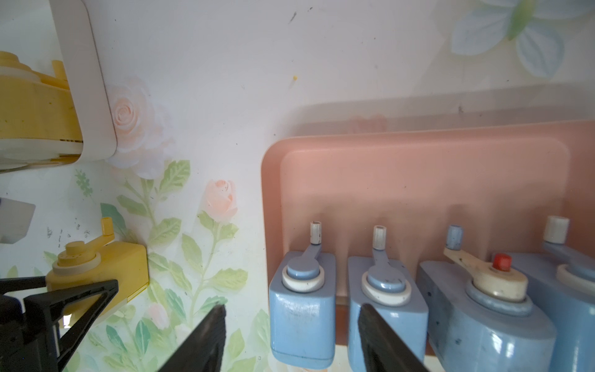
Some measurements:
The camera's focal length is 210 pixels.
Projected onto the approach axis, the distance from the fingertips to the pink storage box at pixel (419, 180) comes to 0.122 meters.
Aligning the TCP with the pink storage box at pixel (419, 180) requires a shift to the right.
